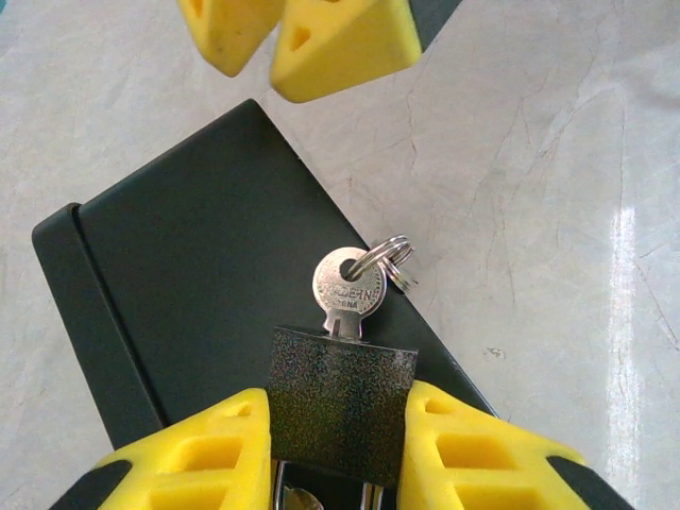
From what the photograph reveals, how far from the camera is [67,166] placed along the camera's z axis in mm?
372

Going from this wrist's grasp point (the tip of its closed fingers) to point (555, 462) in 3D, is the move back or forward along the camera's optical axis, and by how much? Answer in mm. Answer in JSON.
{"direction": "back", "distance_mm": 32}

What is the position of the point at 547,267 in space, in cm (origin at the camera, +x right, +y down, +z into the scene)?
(14.1, 0.7, 27.3)

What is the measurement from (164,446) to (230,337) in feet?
0.154

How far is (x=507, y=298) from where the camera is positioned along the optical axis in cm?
27.2

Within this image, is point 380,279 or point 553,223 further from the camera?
point 553,223

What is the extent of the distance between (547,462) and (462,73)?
1.077 ft

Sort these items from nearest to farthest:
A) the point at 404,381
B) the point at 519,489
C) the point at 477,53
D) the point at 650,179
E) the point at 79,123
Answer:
the point at 519,489 < the point at 404,381 < the point at 650,179 < the point at 477,53 < the point at 79,123

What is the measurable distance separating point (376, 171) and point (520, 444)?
0.267 meters

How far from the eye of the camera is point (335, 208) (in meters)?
0.120

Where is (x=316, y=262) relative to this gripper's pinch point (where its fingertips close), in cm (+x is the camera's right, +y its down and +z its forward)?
(-0.6, -3.3, 2.2)

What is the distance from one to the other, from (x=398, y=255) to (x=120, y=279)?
82 mm

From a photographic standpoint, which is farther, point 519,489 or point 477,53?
point 477,53

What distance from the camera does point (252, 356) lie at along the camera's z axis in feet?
0.361

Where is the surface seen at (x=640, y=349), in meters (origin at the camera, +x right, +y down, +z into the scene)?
(0.185, 0.056, 0.250)

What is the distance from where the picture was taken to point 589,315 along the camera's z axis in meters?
0.260

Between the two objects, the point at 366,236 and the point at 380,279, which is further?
the point at 366,236

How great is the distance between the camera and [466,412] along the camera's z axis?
77 millimetres

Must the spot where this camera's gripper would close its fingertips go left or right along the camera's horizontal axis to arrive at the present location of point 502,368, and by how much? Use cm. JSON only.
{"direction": "right", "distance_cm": 10.4}

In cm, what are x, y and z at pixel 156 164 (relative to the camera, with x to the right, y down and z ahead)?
(-5.8, -3.0, 13.6)

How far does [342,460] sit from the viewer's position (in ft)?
0.271

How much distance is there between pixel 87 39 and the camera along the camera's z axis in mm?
418

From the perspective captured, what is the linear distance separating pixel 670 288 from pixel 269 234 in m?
0.267

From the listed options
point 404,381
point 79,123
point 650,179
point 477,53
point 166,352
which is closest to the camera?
point 404,381

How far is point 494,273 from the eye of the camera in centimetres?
27.8

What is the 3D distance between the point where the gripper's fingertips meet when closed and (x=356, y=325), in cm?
2.0

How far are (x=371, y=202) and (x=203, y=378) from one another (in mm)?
221
